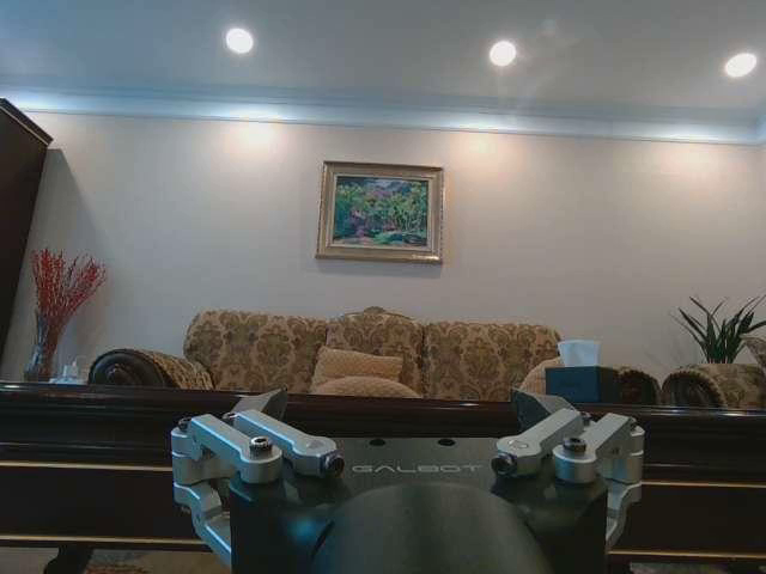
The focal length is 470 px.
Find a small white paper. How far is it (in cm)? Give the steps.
Pixel: (578, 352)
Opposite edges: (559, 353), (599, 353)
Span in pixels = 599 - 559 = 40 px
Real span ~ 8.9 cm
Distance from the camera = focal length * real span / span in pixels = 470 * 8.9 / 40 = 104.6 cm
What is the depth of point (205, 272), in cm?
282.5
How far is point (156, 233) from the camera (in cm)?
287.6
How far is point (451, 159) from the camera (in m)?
3.068
